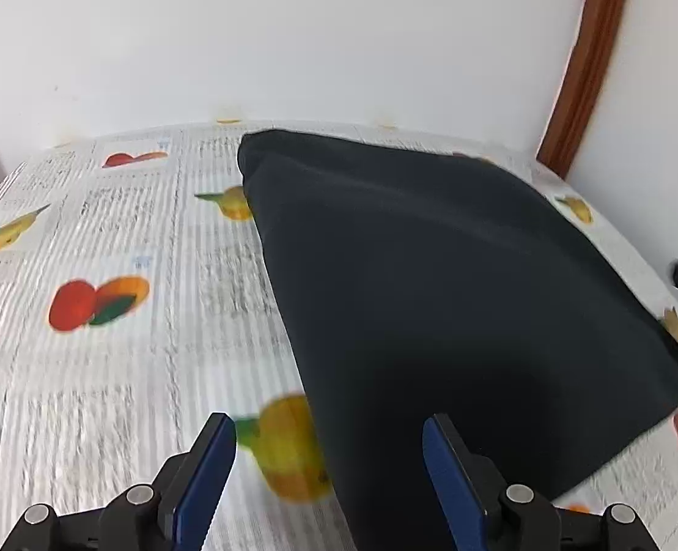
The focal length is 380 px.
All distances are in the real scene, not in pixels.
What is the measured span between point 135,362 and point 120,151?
1.091ft

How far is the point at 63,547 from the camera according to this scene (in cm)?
4.8

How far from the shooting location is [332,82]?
0.500 m

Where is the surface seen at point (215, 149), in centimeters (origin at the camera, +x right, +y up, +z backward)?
(-14.7, 15.6, -42.2)

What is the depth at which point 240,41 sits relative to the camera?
1.386 ft

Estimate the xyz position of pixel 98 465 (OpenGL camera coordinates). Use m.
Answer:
(-0.123, -0.093, -0.145)

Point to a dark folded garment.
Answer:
[432,297]

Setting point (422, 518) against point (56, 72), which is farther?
point (56, 72)

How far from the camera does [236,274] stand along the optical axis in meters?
0.263

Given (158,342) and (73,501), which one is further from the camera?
(158,342)

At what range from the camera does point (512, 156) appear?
2.019 ft

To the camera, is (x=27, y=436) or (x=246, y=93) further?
(x=246, y=93)

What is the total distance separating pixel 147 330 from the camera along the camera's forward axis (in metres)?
0.214

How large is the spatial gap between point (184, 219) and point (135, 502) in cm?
27.9

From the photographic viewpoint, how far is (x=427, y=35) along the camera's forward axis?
0.478 meters

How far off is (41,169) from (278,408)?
0.442 meters

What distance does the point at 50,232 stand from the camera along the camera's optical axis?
0.273 meters

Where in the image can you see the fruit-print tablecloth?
(90, 241)

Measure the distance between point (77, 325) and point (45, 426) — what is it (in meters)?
0.076
